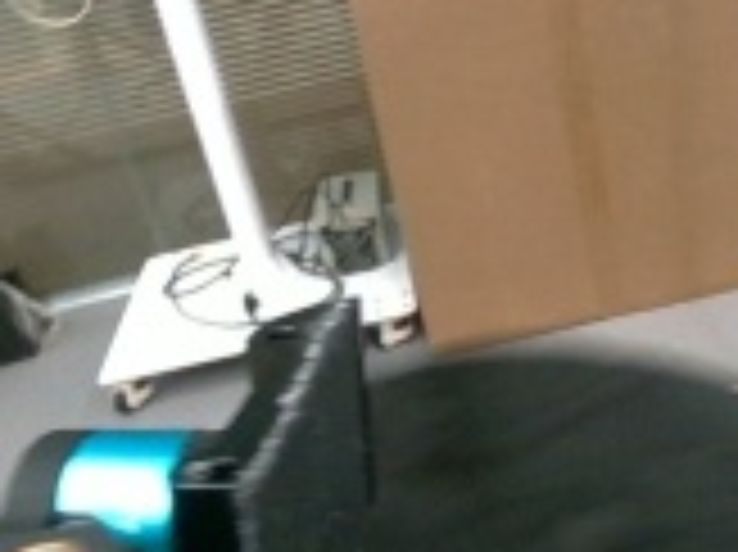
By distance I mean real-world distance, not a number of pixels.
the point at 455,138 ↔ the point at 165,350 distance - 2.5 ft
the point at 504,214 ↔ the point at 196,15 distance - 2.5 ft
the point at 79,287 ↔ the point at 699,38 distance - 5.7 ft
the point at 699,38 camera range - 5.8 ft
